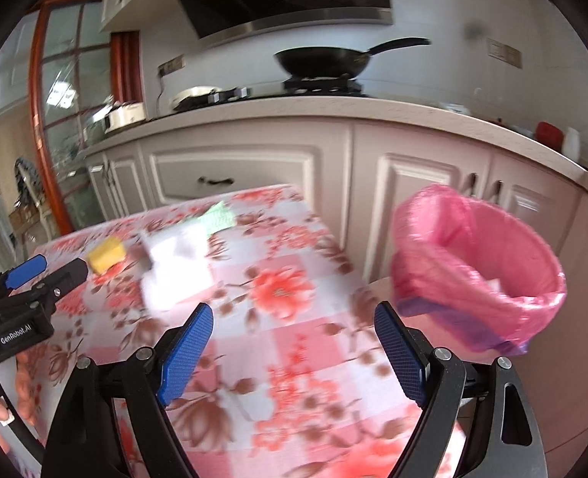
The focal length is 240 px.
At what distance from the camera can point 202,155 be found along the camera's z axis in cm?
59.5

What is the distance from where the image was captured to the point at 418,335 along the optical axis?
0.08 m

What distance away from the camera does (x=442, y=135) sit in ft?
1.12

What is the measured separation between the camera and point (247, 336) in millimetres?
209

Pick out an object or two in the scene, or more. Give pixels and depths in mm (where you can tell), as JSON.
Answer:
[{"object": "yellow block", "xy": [107, 254], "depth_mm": 282}, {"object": "floral pink cloth", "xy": [292, 336], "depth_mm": 208}, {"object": "pink bag", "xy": [476, 271]}]

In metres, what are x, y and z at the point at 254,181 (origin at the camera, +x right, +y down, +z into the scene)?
(-0.099, -0.143, 0.576)

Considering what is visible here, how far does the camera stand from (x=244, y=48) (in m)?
0.85

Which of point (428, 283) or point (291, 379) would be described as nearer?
point (291, 379)

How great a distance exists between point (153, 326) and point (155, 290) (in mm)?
41

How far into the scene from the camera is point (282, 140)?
0.48 m

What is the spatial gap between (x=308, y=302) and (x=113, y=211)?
1316mm

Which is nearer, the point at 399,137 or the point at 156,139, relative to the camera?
the point at 399,137

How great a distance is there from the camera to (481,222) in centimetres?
28.4

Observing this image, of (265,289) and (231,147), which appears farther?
(231,147)

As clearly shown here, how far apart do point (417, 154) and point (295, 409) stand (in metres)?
0.45

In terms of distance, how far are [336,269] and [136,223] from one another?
41.5cm

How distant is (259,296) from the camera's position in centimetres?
25.1

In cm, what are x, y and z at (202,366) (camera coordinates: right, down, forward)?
(-8.3, 11.5, 17.8)
